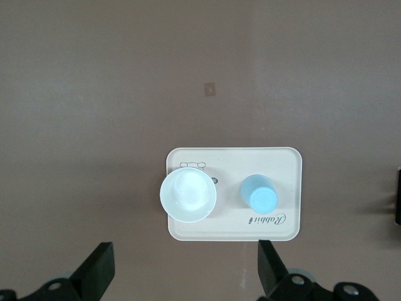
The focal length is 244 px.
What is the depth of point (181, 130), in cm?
55.4
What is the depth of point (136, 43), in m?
0.537
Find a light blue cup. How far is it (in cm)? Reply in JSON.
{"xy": [260, 192], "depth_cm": 47.5}
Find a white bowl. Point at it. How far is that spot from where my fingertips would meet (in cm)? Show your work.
Where the fingertips would meet: at (187, 245), depth ≈ 16.4 cm
White bowl: at (188, 196), depth ≈ 55.2 cm
Ahead = object depth − fingertip depth = 55.2 − 16.4 = 38.8 cm
Right of the fingertips ≈ -2.2 cm
Down from the fingertips ≈ 3.5 cm
Straight-line distance = √(ahead² + right² + down²) = √(38.8² + (-2.2)² + 3.5²) = 39.0 cm
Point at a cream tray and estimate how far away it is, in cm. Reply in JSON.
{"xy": [232, 160], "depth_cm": 55.6}
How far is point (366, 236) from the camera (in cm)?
56.5
